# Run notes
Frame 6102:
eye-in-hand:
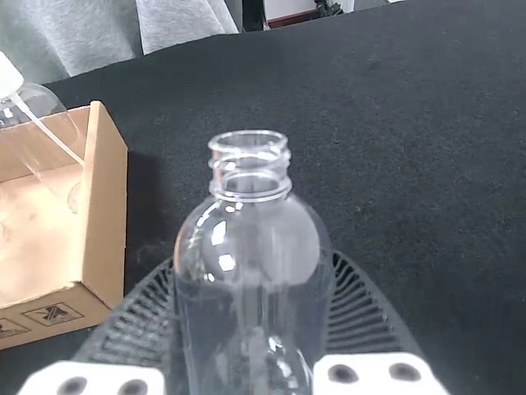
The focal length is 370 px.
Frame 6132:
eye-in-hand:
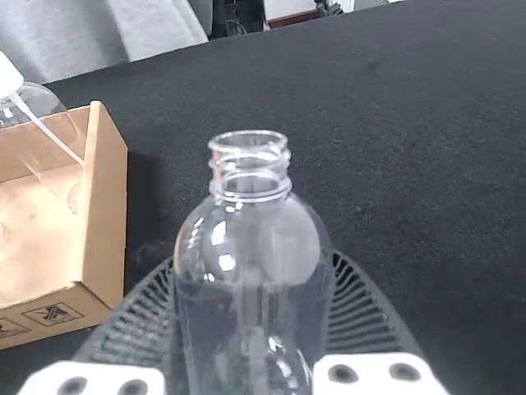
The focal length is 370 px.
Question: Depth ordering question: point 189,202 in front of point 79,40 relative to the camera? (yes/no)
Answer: Yes

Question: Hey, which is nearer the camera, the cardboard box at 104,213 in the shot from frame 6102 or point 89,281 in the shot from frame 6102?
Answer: Point 89,281 in the shot from frame 6102

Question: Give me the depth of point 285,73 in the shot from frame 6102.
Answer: 319 millimeters

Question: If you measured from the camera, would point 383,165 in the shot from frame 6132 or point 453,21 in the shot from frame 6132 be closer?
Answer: Point 383,165 in the shot from frame 6132

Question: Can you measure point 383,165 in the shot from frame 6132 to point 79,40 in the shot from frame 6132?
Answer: 372 millimeters

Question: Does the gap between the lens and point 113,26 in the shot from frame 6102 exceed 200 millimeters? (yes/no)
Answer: Yes

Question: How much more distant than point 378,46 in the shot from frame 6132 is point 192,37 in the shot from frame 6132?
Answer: 101 millimeters

